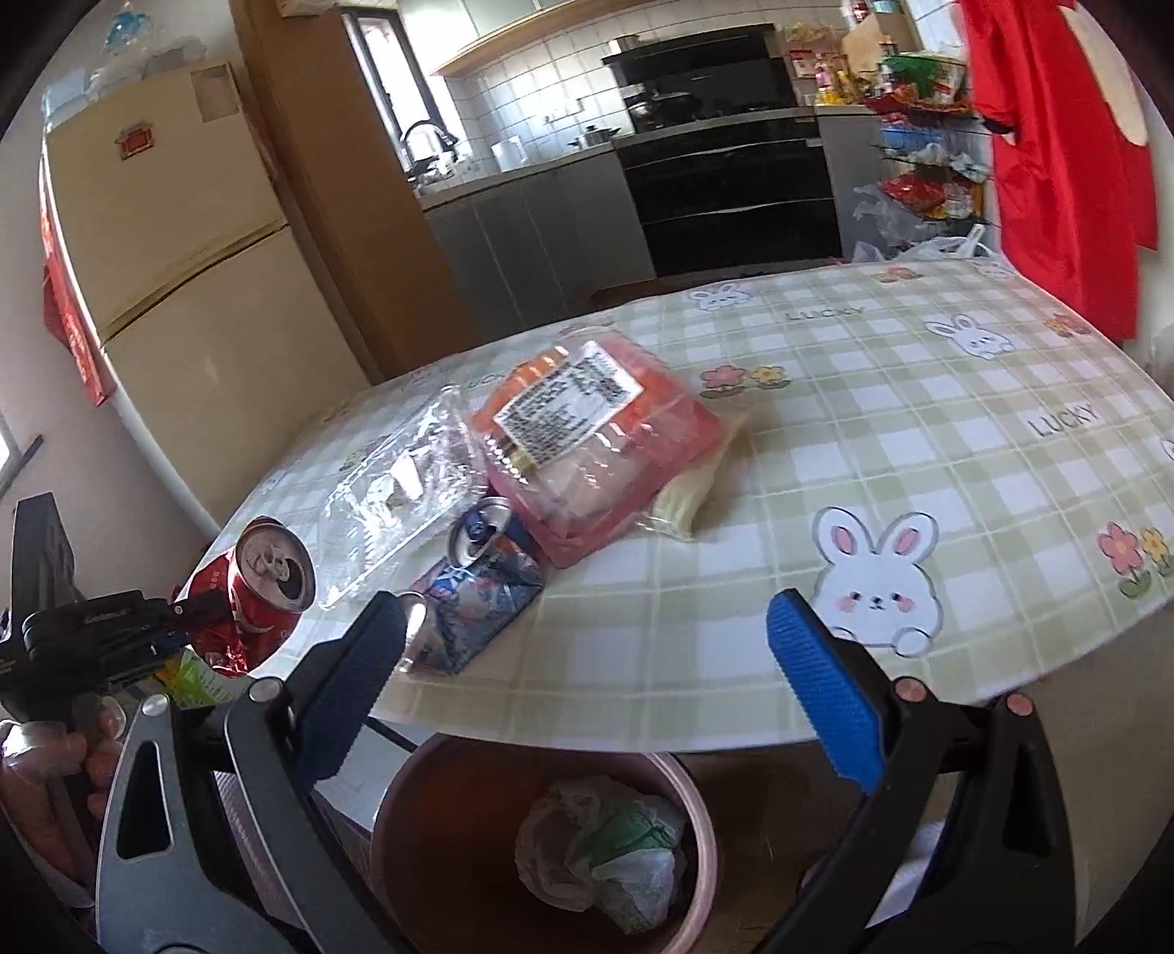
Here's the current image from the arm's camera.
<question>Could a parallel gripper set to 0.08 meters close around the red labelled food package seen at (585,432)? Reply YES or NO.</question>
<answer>NO</answer>
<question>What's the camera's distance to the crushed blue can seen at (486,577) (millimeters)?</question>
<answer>257 millimeters</answer>
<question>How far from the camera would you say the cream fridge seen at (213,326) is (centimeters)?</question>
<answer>56.8 centimeters</answer>
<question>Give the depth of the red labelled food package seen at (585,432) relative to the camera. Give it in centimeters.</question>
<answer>26.8 centimeters</answer>
